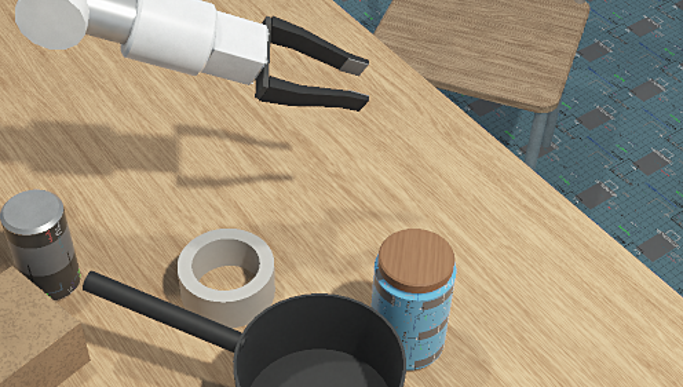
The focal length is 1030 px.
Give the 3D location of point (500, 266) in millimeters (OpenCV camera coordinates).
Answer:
(189, 87, 1223)

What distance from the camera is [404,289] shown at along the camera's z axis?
102.0 centimetres

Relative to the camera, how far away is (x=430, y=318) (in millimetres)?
1049

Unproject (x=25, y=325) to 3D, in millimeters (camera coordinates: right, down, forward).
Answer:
(-325, 136, 1060)

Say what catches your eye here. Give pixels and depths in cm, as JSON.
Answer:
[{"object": "box", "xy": [8, 344], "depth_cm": 104.3}, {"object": "pot", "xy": [302, 375], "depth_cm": 110.3}, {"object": "jar", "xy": [415, 291], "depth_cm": 101.8}]

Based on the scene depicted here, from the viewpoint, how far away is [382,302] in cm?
105.1

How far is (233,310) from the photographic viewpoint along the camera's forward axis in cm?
112.7

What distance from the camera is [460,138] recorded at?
1.377 metres

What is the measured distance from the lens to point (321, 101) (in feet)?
3.568

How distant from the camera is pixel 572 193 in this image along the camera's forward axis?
8.658ft

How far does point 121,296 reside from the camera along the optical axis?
1032 millimetres
